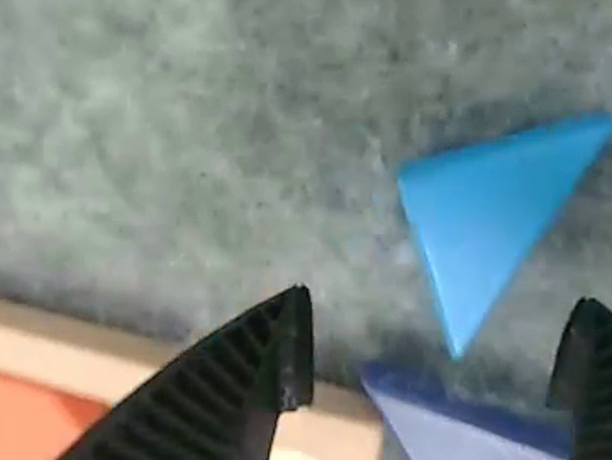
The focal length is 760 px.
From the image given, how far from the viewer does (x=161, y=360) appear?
150 millimetres

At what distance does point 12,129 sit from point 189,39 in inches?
1.60

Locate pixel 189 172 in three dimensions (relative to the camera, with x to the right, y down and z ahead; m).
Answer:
(-0.021, -0.011, 0.142)

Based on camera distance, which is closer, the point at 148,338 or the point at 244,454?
the point at 244,454

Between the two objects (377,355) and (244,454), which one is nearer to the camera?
(244,454)

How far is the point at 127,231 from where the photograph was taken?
5.89 inches

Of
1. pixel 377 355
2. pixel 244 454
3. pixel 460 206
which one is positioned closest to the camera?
pixel 244 454

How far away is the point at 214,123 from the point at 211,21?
0.058 feet

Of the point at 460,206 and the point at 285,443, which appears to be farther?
the point at 285,443

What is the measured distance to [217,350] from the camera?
11.0 centimetres

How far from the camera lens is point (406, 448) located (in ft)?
0.462

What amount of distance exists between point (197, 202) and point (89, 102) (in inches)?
1.05

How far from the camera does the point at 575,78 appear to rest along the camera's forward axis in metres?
0.118

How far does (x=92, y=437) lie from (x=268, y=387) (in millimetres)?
25

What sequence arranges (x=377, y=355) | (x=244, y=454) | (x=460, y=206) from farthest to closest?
(x=377, y=355), (x=460, y=206), (x=244, y=454)

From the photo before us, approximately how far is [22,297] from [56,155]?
32 mm

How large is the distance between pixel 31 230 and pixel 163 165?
0.106 feet

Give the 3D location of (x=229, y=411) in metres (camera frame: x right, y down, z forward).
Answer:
(-0.010, 0.023, 0.100)

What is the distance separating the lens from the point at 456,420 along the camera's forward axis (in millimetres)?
135

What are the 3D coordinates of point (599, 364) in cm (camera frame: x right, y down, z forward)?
(4.1, 1.9, 10.4)

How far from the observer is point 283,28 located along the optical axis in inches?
5.06

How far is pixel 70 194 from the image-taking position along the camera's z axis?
5.93 inches

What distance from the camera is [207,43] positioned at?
0.133 metres
